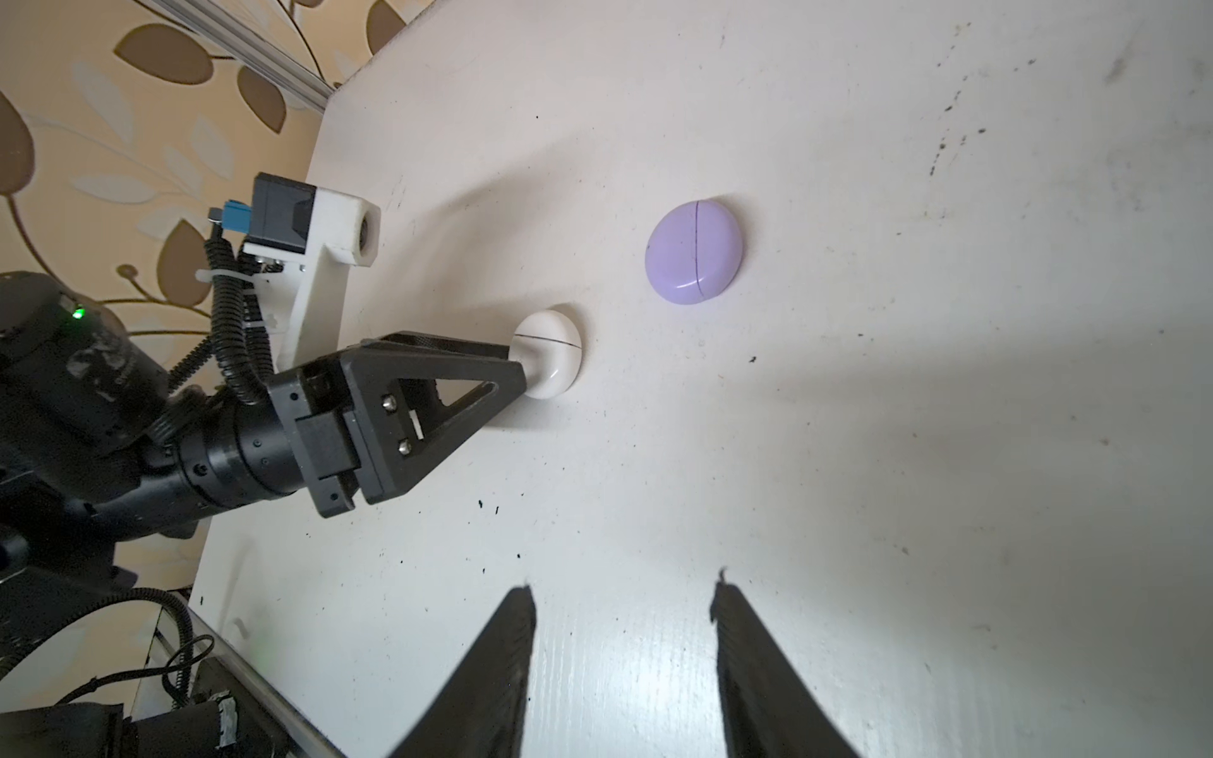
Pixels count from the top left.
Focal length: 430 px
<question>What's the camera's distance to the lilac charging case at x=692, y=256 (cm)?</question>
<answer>20.1 centimeters.</answer>
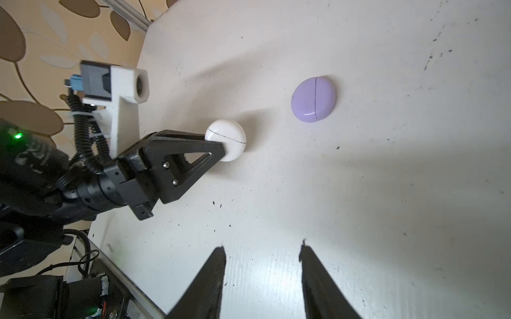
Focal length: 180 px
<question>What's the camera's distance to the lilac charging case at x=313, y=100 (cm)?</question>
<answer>19.4 centimeters.</answer>
